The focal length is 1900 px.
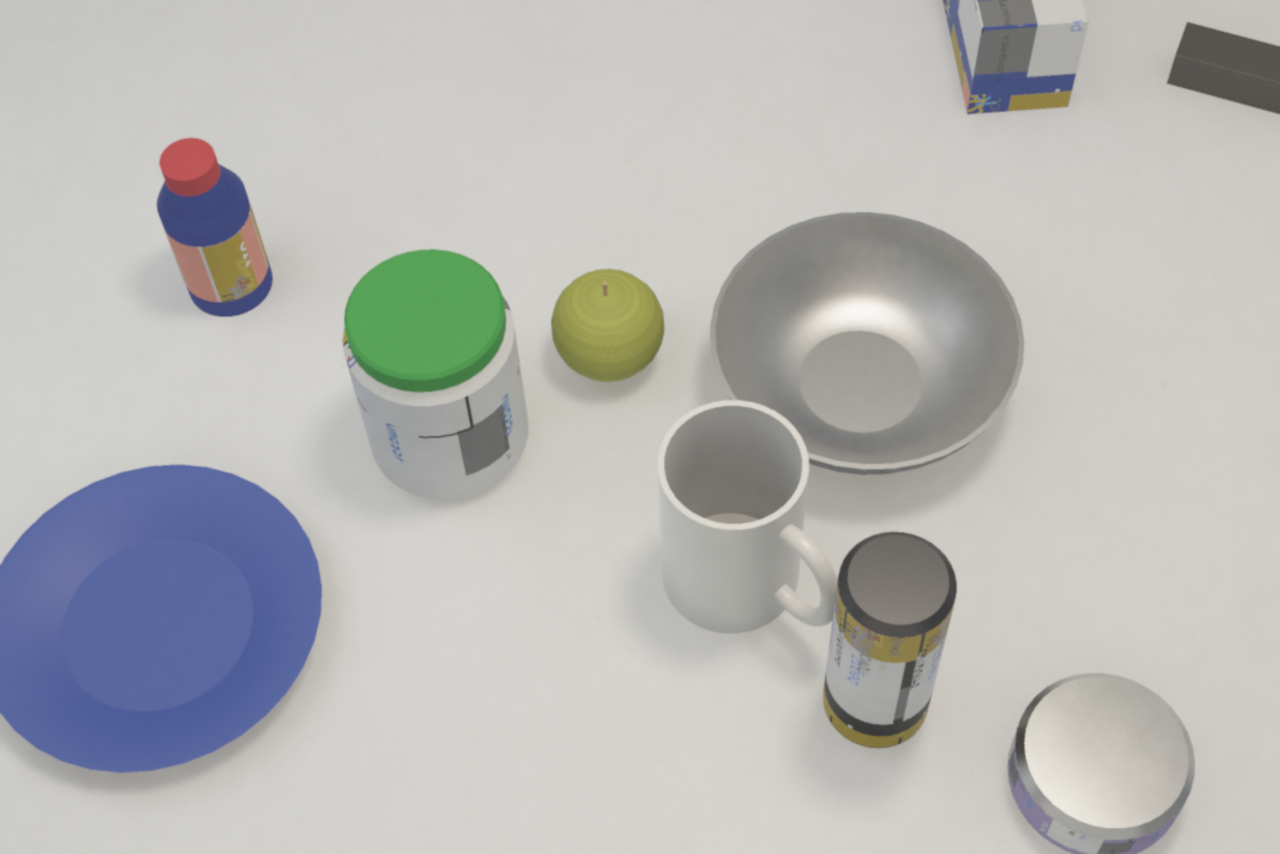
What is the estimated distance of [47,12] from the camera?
4.036 feet

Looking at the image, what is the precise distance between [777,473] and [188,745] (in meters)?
0.323

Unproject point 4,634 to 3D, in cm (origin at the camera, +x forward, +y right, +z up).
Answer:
(97.5, -32.7, -10.7)

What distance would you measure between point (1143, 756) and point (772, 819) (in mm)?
180

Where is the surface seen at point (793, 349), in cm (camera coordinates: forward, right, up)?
(106.7, 8.6, 4.4)

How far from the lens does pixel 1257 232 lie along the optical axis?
110.8 centimetres

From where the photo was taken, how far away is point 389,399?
94.3cm

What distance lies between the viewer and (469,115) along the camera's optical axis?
1.173 meters

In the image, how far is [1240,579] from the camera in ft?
3.242

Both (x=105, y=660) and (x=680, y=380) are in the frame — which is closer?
(x=105, y=660)

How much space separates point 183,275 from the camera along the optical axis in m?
1.077

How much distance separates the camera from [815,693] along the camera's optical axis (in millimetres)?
961

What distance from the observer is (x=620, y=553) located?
1.007 m

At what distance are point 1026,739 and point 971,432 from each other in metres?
0.175

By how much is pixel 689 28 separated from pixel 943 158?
188 millimetres

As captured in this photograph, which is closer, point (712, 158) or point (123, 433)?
point (123, 433)

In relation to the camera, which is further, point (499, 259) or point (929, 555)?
point (499, 259)
